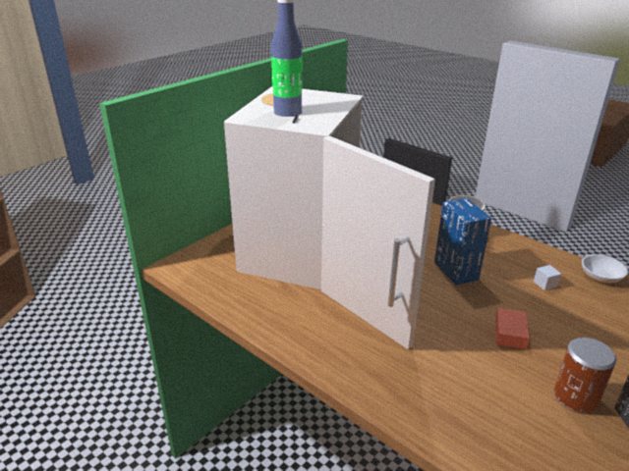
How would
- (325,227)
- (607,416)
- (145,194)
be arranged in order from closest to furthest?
(607,416), (325,227), (145,194)

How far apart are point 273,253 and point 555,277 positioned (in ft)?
2.05

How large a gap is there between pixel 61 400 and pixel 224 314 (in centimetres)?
101.5

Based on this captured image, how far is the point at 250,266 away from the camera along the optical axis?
1263 millimetres

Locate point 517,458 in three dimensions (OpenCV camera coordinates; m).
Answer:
(0.317, 0.350, 0.864)

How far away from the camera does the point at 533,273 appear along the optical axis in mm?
1286

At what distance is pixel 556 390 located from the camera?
961 millimetres

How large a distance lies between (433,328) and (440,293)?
119 millimetres

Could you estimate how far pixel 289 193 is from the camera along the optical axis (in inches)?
44.39

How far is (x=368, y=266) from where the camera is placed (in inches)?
41.96

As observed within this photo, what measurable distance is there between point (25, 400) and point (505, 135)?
93.69 inches

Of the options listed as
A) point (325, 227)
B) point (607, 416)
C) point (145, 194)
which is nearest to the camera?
point (607, 416)

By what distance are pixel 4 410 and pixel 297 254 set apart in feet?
4.12

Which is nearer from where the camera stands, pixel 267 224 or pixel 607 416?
pixel 607 416

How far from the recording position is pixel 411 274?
983 mm

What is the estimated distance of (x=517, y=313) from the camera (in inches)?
44.00

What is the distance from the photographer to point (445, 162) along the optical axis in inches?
111.45

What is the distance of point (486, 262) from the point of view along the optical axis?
1.32m

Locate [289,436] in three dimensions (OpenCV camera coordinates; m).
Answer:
(-0.078, 0.625, 1.718)

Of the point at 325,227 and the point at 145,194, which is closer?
the point at 325,227

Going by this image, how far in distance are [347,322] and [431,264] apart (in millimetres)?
298

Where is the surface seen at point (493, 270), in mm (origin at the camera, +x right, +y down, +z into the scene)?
(420, 82, 1295)
